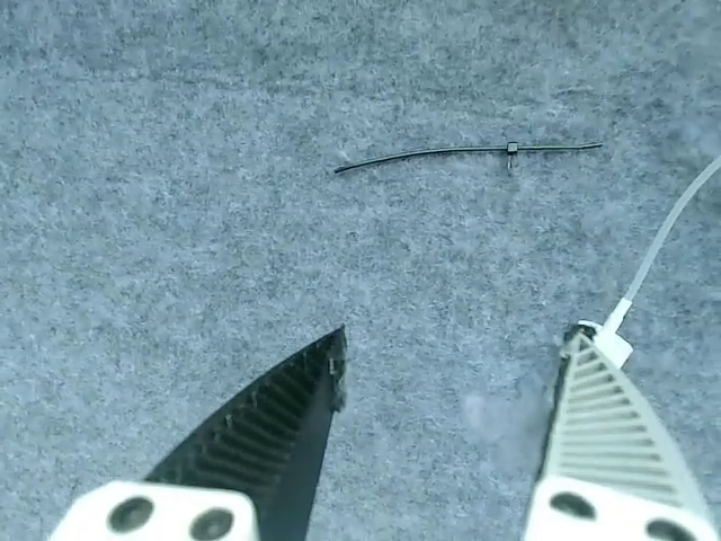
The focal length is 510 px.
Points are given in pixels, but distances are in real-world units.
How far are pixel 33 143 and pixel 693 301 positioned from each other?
30.9 centimetres

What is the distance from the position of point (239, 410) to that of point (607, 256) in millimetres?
173

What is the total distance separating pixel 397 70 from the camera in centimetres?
21.1

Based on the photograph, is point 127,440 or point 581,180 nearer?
point 581,180

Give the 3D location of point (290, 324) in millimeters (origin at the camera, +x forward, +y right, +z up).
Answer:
(248, -34, -26)

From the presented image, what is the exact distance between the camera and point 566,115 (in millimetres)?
203

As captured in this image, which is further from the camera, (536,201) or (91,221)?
(91,221)

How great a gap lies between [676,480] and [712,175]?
16.5 centimetres

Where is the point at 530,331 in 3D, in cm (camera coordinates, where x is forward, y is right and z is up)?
(22.6, 7.6, -2.7)

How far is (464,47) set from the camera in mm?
204

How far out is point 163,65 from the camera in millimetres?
228

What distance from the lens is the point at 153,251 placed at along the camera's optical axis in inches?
9.93

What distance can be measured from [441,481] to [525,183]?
0.15 metres

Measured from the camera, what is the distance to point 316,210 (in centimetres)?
23.2

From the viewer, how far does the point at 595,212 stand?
20.9 centimetres

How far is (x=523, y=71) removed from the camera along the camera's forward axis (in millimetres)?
202

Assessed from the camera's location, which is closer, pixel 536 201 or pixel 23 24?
pixel 536 201

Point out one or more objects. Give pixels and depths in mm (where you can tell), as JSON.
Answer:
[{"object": "black cable tie", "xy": [513, 148]}, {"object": "grey carpet", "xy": [169, 224], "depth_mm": 247}]
